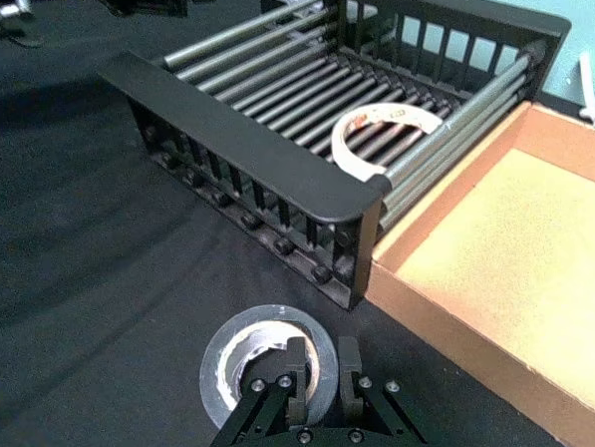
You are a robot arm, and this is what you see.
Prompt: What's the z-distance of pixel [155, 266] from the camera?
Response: 26 cm.

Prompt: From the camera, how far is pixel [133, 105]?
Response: 31 cm.

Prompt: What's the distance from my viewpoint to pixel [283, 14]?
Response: 34 cm.

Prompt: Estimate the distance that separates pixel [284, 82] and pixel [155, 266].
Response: 23 cm.

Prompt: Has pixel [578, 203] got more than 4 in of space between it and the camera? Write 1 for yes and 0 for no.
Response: 1

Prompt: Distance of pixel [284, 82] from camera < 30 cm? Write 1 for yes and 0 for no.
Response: 0

